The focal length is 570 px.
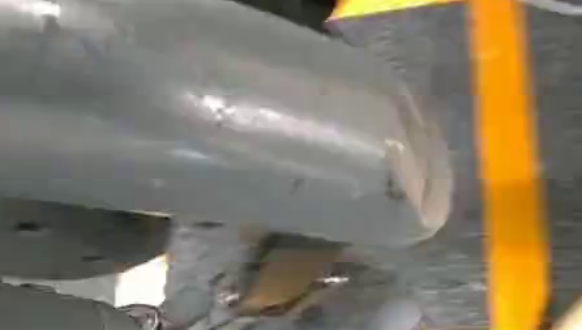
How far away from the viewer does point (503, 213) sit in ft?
1.74

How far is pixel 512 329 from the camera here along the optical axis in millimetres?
488

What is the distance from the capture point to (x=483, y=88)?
23.04 inches

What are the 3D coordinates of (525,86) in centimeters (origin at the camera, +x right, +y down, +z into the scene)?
(23.1, -7.6, 57.7)

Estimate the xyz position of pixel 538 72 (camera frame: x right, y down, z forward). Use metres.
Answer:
(0.244, -0.090, 0.578)

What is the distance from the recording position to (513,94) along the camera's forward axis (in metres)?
0.58

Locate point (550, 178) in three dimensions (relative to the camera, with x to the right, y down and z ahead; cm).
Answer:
(24.0, 1.3, 53.3)

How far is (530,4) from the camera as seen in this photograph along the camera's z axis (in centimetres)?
61.2

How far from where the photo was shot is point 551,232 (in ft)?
1.69

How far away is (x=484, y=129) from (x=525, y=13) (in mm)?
138

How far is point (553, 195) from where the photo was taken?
0.53 metres

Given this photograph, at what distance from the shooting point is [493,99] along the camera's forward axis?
57.8 cm

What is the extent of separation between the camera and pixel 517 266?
509 mm
